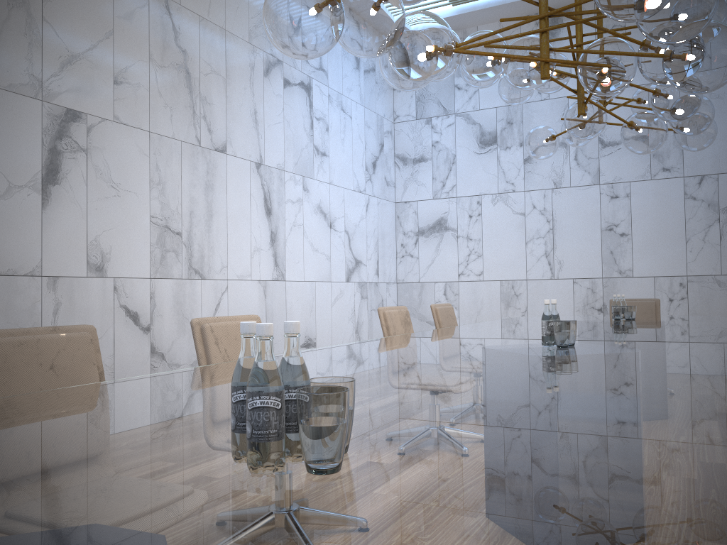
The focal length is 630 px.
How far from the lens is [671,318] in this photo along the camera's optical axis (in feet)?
17.6

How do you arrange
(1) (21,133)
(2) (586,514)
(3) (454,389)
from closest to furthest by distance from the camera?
1. (2) (586,514)
2. (3) (454,389)
3. (1) (21,133)

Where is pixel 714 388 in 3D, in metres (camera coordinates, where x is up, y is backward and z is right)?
(-0.29, -1.60, 0.89)

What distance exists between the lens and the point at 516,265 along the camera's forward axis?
29.2 feet

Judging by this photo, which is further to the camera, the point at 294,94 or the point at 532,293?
the point at 532,293

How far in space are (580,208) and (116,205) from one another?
19.8ft

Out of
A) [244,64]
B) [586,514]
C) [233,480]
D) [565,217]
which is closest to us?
[586,514]

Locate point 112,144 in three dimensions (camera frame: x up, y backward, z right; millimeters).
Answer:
(1020, -5013, -1998)

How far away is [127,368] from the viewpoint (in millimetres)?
5077

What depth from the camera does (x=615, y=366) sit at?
6.85 feet

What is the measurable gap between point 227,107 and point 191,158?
2.63ft

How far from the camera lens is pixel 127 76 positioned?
16.9 ft

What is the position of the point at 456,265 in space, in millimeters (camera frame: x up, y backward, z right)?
(100, -9305, 1369)

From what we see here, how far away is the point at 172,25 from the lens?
564 cm

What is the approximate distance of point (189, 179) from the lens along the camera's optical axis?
18.9 ft

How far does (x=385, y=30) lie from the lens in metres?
2.31

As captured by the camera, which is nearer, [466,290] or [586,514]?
[586,514]

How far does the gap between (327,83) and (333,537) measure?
310 inches

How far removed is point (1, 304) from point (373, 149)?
594 centimetres

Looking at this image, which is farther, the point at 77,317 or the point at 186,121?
the point at 186,121

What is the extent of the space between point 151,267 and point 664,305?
6.24m

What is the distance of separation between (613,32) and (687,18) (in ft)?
2.23

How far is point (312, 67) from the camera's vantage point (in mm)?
7738
